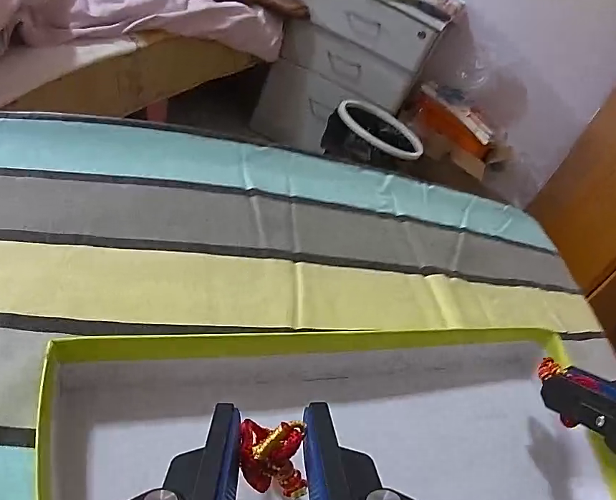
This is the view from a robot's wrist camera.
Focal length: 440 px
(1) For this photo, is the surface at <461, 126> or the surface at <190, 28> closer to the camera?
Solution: the surface at <190, 28>
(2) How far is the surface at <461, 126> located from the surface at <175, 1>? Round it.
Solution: 97 cm
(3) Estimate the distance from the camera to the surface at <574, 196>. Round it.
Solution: 121 cm
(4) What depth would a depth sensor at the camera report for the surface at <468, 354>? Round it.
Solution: 22 cm
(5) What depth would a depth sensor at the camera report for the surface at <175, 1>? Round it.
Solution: 76 cm
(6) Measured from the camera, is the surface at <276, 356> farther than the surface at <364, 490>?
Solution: yep
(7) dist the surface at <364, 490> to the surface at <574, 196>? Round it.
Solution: 143 cm
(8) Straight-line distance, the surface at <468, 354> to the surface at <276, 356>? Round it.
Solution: 11 cm
